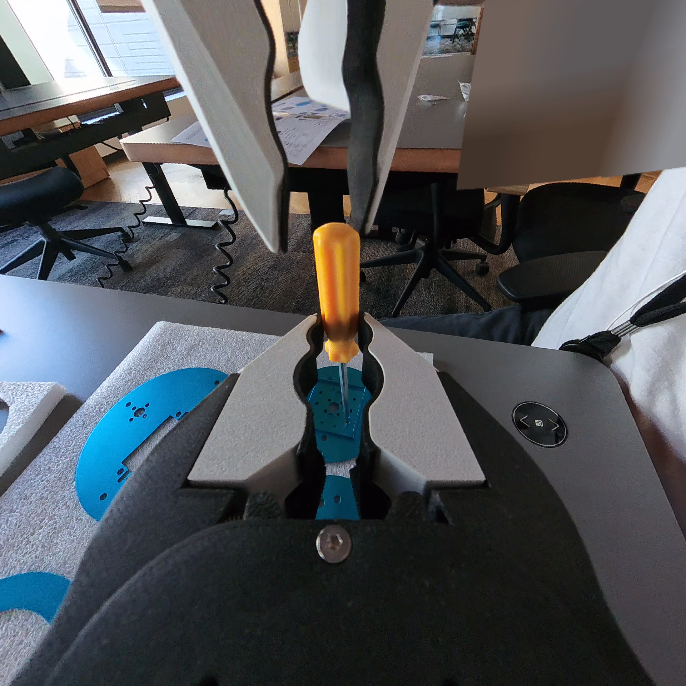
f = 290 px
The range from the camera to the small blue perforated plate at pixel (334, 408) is 0.220 metres.
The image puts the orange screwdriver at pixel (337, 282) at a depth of 0.113 metres.
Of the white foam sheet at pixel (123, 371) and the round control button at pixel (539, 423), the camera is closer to the round control button.
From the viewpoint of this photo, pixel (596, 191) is 0.981 metres away.
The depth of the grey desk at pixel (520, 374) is 0.236 metres.
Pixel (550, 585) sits 0.048 metres from the camera.
